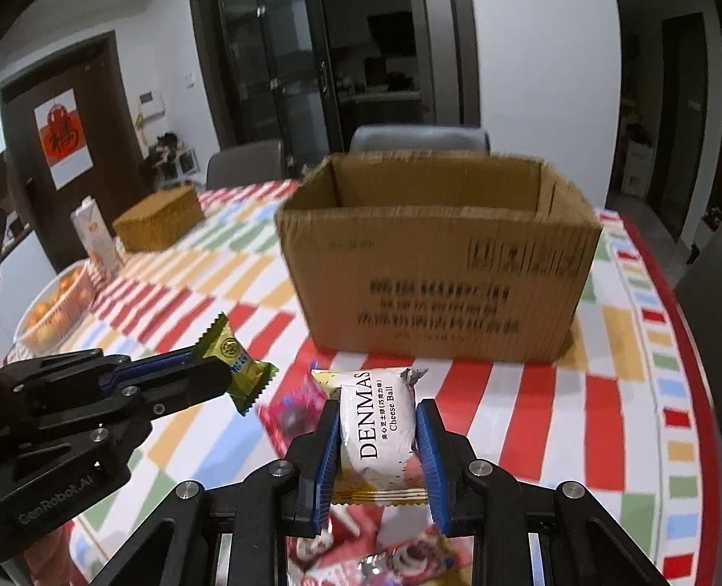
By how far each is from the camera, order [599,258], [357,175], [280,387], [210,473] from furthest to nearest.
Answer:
[599,258]
[357,175]
[280,387]
[210,473]

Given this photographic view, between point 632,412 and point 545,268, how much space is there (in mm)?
169

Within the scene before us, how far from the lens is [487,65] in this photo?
3.115ft

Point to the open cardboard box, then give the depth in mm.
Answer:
(442, 283), 219 mm

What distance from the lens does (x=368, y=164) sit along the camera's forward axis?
0.315 m

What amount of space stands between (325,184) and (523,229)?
8.04 inches

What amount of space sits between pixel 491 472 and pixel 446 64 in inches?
61.81

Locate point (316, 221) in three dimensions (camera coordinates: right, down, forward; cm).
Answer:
(-3.0, -4.8, 20.9)

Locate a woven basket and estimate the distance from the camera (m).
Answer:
(162, 217), 0.590 m

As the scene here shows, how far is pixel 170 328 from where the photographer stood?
38.6cm

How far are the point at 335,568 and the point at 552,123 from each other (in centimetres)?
143.8

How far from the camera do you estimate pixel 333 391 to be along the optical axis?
4.55 inches

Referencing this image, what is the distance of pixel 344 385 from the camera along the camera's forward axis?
0.373 feet

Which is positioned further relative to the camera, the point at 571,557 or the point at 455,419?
the point at 455,419

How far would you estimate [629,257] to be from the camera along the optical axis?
36.3cm

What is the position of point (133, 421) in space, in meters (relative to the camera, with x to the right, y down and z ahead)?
(-0.078, 0.041, 0.080)

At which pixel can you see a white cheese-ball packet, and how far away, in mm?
(375, 427), 100 mm

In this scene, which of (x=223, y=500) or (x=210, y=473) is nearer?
(x=223, y=500)

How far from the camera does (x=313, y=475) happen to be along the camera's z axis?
2.79 inches

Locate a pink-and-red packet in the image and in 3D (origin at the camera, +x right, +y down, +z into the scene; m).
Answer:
(395, 560), at (0.019, 0.166, 0.145)

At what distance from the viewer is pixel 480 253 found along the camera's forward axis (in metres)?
0.195
